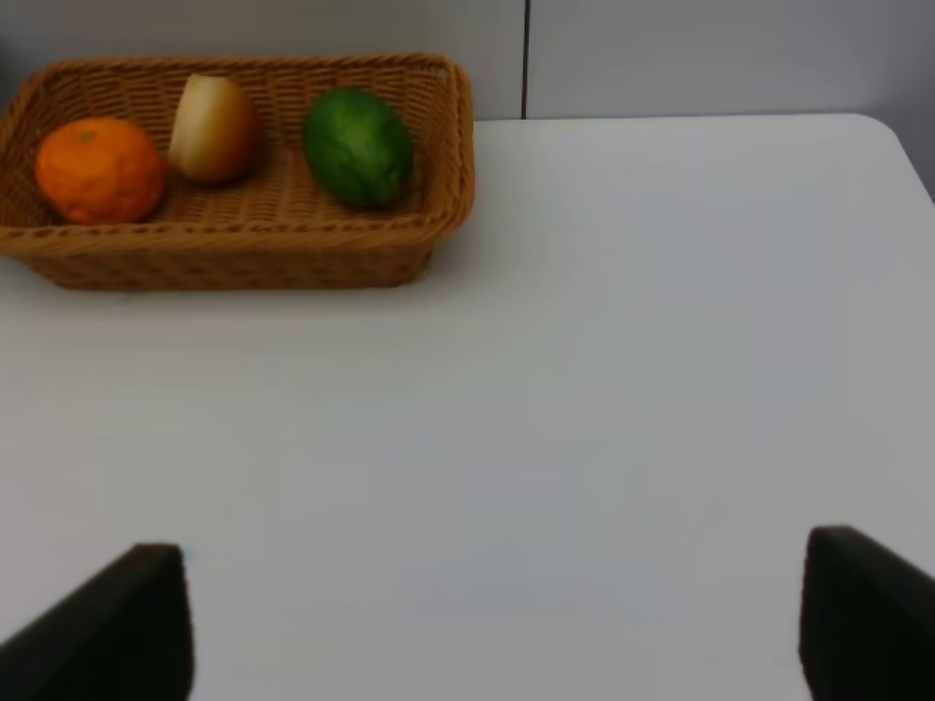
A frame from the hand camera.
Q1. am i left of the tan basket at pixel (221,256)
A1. No

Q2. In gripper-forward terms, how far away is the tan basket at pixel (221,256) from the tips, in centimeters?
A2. 39.4 centimeters

